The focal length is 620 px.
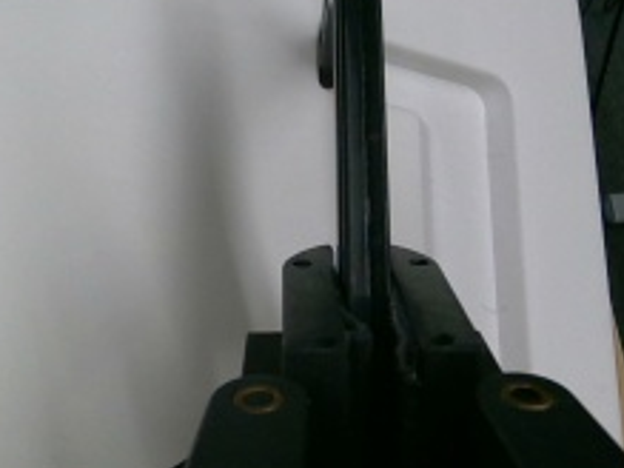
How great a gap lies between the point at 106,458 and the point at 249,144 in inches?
3.76

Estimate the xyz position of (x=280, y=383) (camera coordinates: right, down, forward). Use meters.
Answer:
(-0.004, 0.018, 0.073)

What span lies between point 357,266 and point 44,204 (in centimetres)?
10.0

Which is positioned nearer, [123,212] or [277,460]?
[277,460]

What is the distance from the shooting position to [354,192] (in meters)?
0.094

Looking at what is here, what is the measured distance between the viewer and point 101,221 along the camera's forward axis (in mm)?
163

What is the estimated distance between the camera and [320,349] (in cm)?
7.7

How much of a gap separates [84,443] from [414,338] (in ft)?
0.321

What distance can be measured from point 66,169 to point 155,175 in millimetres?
23

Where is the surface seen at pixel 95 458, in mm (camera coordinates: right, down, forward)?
(-51, 52, 142)

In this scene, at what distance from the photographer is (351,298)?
92 millimetres

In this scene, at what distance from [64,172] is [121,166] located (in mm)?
15

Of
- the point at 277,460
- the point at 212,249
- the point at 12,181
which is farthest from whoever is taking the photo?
the point at 212,249

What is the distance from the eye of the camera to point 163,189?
0.173 meters

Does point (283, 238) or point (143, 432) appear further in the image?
point (283, 238)

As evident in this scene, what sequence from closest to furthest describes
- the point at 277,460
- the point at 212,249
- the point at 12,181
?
the point at 277,460 → the point at 12,181 → the point at 212,249

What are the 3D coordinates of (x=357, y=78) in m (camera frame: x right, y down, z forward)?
(0.007, -0.024, 0.096)

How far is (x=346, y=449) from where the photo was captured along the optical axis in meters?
0.077

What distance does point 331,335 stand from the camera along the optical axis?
3.15 inches

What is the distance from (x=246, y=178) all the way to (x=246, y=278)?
0.030 meters

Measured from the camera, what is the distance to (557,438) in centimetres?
6.4

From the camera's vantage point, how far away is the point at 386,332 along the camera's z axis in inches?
3.54

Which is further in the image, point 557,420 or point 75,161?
point 75,161
